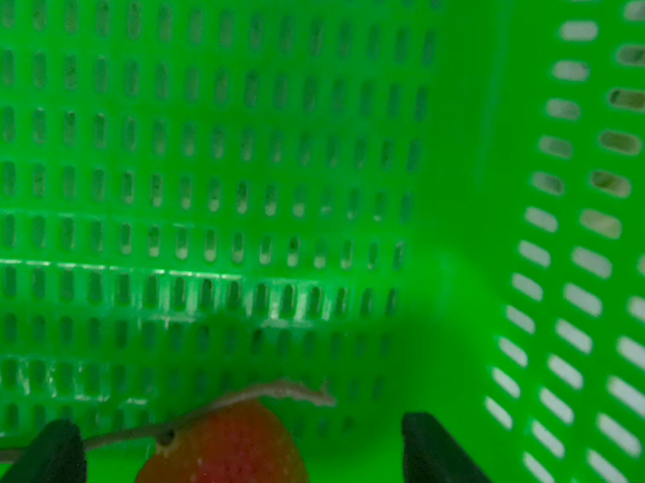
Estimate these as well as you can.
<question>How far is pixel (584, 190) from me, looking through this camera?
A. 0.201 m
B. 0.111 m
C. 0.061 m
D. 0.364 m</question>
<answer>B</answer>
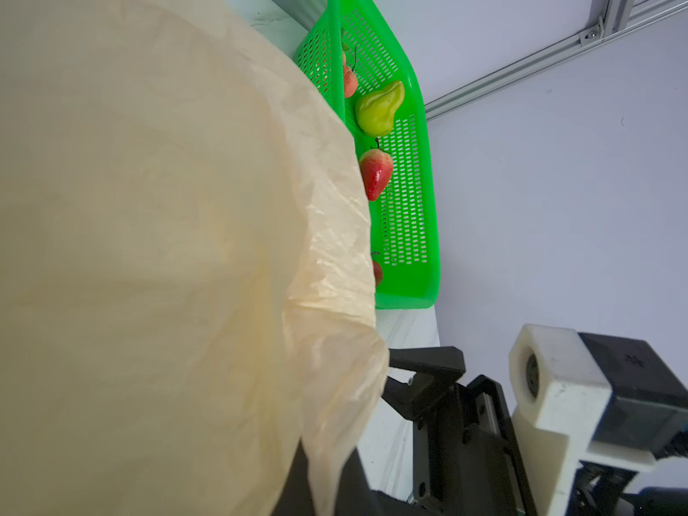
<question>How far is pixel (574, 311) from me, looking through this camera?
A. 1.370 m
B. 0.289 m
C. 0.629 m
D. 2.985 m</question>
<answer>C</answer>
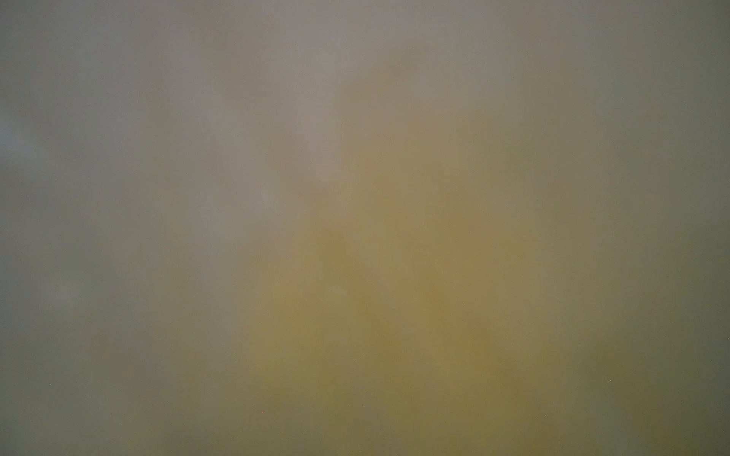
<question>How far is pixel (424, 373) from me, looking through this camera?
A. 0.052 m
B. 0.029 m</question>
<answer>A</answer>
